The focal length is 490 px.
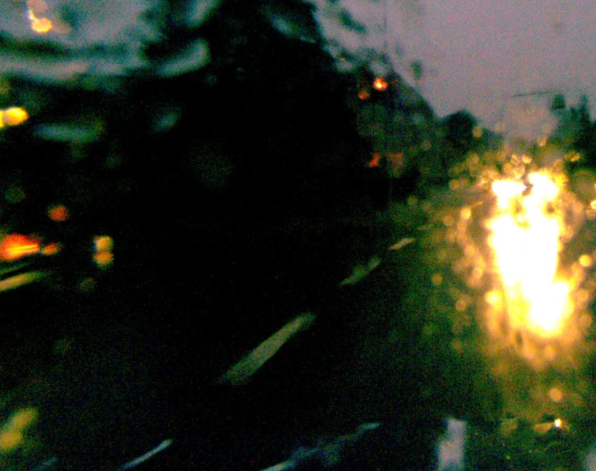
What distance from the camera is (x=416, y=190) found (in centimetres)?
2458

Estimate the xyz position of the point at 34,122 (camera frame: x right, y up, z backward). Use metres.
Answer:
(-9.41, 4.50, -22.82)

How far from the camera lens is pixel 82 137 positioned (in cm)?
2549

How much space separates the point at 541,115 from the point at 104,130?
20.9m

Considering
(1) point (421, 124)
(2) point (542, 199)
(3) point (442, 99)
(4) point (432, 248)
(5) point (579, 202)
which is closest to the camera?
(4) point (432, 248)

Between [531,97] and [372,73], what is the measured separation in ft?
62.9

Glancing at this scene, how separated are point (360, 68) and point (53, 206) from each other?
27.3 m

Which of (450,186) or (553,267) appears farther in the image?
(450,186)

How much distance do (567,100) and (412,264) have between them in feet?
63.4

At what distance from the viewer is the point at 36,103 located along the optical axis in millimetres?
43449

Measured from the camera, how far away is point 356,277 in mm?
8008

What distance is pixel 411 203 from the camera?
21.1 metres

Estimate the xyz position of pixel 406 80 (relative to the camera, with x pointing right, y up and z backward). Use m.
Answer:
(10.52, 14.83, -45.43)

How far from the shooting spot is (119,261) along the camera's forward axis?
42.7 feet

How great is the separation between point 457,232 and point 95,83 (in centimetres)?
3978

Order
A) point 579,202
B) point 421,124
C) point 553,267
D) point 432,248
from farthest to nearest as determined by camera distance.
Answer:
point 421,124 > point 579,202 > point 432,248 > point 553,267

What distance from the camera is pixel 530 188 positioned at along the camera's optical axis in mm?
15979

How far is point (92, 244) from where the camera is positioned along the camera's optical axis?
49.7 ft

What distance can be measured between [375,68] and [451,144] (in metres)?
26.8

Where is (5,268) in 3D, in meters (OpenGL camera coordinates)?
(-2.93, -0.30, -6.76)

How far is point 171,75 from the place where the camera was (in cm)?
1738

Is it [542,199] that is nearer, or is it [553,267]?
[553,267]

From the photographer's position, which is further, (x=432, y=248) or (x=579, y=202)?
(x=579, y=202)
